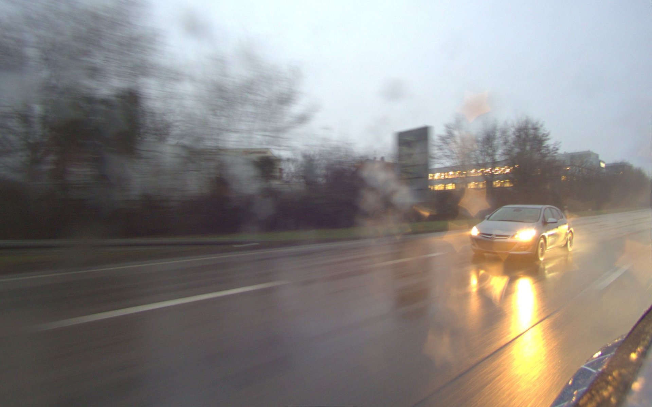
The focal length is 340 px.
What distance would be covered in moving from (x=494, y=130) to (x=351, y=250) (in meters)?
33.8

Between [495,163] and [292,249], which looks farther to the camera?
[495,163]

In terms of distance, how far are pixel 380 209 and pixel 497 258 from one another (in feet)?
46.7

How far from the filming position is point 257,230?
1528cm

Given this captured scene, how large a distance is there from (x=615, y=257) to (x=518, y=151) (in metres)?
38.9

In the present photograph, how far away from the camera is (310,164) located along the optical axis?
21.3 meters

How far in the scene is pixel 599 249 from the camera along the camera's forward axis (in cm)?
1100

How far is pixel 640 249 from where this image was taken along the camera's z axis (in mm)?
10925

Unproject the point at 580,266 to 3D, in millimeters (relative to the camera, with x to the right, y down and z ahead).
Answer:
(6001, 1499, 7808)

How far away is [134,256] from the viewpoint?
8.43 m

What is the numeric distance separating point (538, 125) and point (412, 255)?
126 feet

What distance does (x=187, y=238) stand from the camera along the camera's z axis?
40.8 ft

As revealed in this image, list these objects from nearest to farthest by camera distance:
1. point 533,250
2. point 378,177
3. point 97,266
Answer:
point 97,266, point 533,250, point 378,177

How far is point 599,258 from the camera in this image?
9070 mm

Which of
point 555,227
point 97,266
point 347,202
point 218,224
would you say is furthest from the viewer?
point 347,202

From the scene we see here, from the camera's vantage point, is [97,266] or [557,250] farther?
[557,250]

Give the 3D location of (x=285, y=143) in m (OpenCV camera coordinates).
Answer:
(-1.85, -2.81, 17.50)

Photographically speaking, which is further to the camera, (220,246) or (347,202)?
(347,202)

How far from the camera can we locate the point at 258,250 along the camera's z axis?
10114 millimetres

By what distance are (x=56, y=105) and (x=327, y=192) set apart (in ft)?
42.3

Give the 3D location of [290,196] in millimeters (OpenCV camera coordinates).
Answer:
(-1586, -146, 16894)

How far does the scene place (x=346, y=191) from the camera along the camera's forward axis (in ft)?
68.1

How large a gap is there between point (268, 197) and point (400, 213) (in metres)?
12.0
